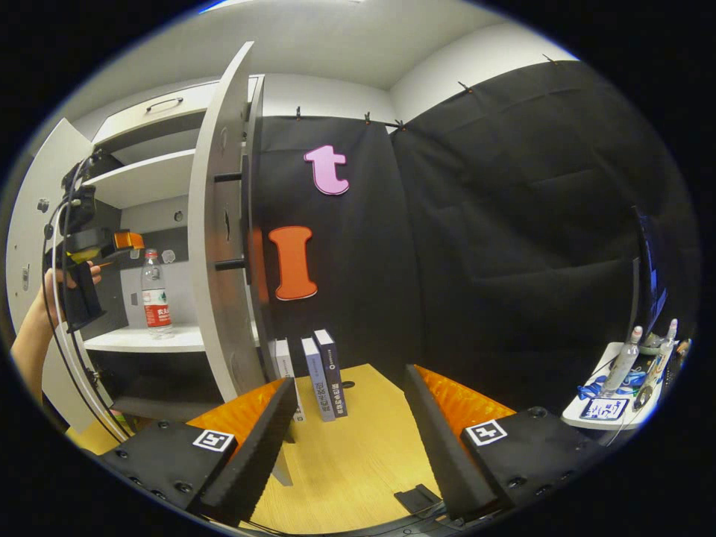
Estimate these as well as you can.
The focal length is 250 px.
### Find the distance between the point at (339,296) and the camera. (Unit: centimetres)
96.8 centimetres

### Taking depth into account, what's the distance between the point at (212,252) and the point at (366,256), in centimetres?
83.3 centimetres

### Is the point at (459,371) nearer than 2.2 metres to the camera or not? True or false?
true

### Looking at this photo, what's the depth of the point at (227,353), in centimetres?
19.7 centimetres

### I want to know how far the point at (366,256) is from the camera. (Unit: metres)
1.015 metres

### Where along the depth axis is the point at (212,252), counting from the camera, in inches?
8.0 inches

